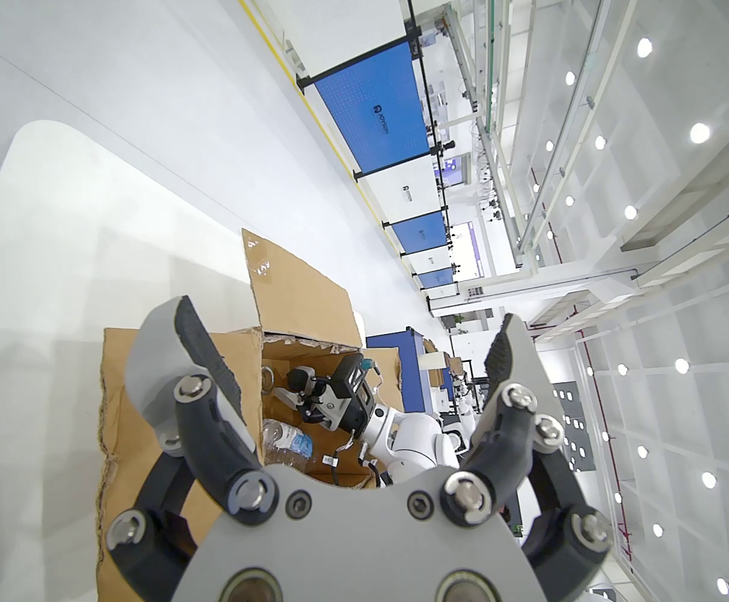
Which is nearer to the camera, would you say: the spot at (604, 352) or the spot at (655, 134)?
the spot at (655, 134)
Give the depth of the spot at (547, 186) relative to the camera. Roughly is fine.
5.5 meters
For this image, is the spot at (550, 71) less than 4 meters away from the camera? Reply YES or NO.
NO
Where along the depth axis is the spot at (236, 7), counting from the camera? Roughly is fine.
1.9 meters
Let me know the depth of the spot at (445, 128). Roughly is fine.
6.2 meters
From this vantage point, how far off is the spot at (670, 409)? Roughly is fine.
4.9 meters
